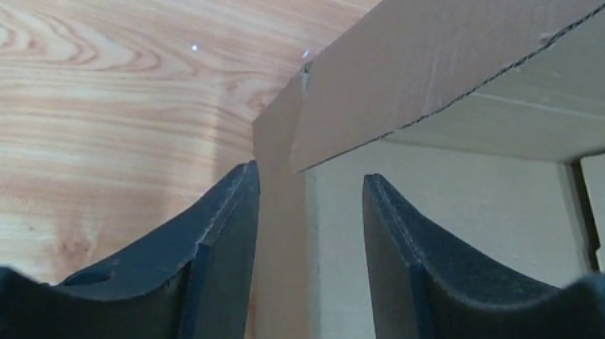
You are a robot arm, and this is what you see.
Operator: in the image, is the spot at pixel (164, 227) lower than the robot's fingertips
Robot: Yep
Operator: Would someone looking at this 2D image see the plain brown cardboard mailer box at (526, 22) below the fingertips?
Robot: Nope
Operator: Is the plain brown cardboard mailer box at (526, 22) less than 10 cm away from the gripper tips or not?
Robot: Yep
